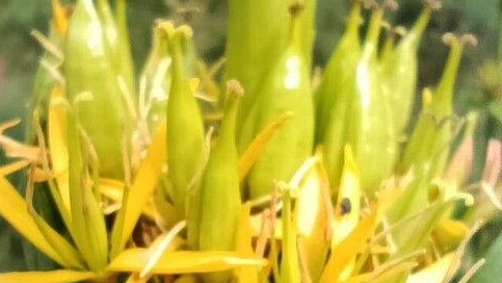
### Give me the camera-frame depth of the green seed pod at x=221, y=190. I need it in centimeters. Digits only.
19.5

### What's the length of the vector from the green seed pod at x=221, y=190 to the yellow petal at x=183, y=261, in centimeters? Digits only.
1.2

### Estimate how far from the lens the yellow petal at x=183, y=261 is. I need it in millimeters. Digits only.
197

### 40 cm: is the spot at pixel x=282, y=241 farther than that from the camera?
No

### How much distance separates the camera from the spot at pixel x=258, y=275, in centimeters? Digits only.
20.2

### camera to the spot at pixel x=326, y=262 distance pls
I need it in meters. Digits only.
0.204

